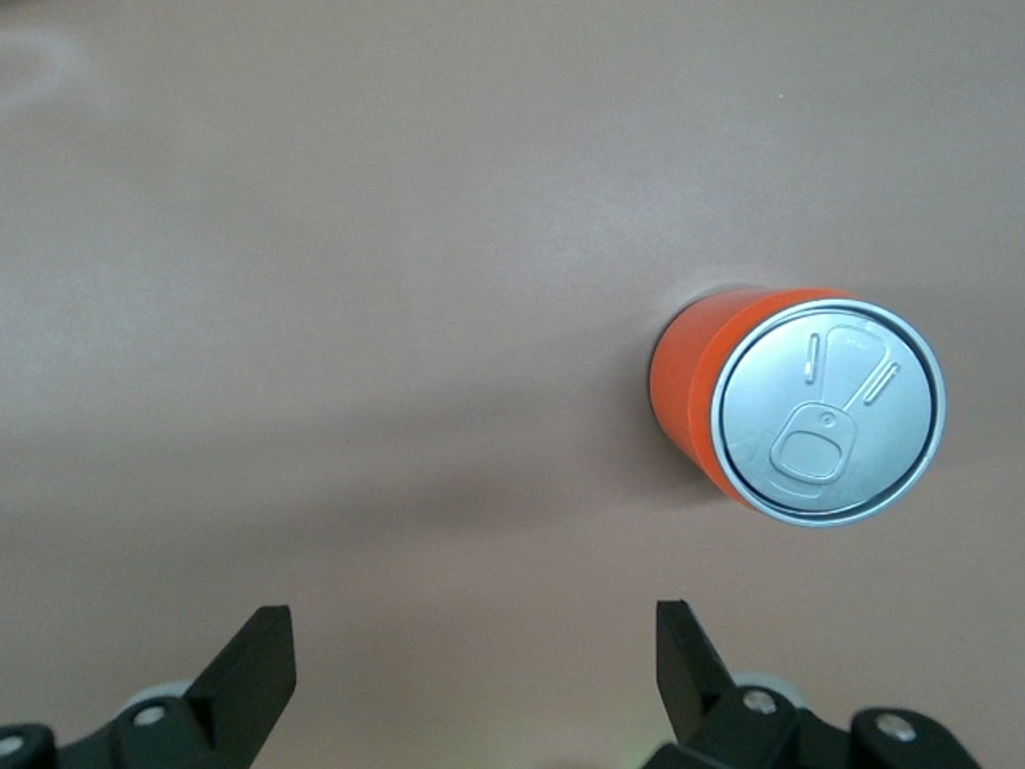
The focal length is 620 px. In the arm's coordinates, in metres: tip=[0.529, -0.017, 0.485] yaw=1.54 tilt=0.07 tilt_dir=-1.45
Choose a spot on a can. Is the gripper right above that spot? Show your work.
Can: pixel (801, 410)
Where the gripper would land: (534, 384)
Error right in the image ~ 0.197 m
Error up in the image ~ 0.004 m
Image right, in the arm's axes = (cos(yaw), sin(yaw)) = (cos(1.54), sin(1.54)) = (0.031, 1.000)
Image up, in the arm's axes = (-sin(yaw), cos(yaw)) = (-1.000, 0.031)
Move = error right * image right + error up * image up = 0.197 * (0.031, 1.000) + 0.004 * (-1.000, 0.031) = (0.002, 0.197) m
New position = tip + move = (0.529, -0.017) + (0.002, 0.197) = (0.531, 0.180) m
Distance to move = sqrt(0.002**2 + 0.197**2) = 0.197 m
Lined up (within 0.02 m)? 0.197 >= 0.02, so no
